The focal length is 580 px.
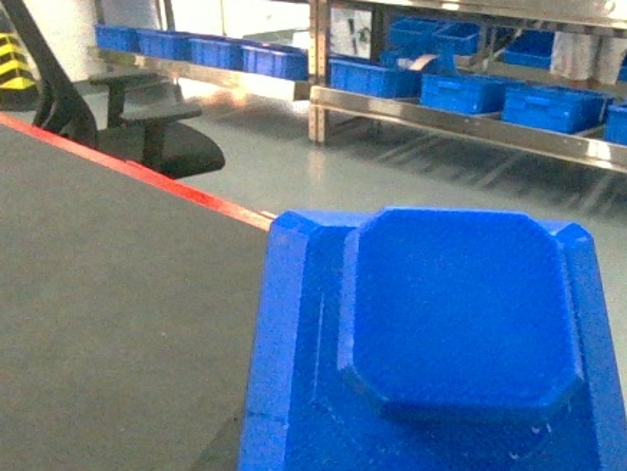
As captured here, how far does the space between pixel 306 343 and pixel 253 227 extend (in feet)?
2.008

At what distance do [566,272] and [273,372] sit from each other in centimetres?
3.7

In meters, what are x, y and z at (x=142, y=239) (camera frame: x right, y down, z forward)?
(-0.185, 0.005, 0.653)

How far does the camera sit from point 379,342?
60 millimetres

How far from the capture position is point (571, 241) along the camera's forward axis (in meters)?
0.077

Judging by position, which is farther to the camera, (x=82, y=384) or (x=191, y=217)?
(x=191, y=217)

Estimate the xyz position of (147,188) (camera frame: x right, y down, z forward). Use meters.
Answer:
(-0.214, -0.059, 0.781)

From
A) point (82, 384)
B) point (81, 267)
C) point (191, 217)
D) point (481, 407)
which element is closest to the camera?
point (481, 407)

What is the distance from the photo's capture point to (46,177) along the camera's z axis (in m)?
0.825

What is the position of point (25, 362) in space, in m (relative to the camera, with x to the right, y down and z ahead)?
(-0.217, 0.097, 0.451)

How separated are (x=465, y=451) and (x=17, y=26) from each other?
183.6cm

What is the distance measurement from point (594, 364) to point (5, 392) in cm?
44.3

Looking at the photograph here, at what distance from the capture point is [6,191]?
777mm

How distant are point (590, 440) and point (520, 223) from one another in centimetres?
2.7

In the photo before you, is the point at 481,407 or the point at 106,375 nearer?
the point at 481,407

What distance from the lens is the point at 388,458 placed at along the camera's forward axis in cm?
6.1

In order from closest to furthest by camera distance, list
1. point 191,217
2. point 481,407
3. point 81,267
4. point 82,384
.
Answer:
point 481,407, point 82,384, point 81,267, point 191,217

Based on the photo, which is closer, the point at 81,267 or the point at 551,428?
the point at 551,428

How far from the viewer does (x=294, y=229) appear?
0.079 meters

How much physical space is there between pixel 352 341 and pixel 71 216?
70.8 cm

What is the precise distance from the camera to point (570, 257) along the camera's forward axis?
7.4 centimetres

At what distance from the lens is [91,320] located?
0.504 m

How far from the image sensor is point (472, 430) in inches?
2.41
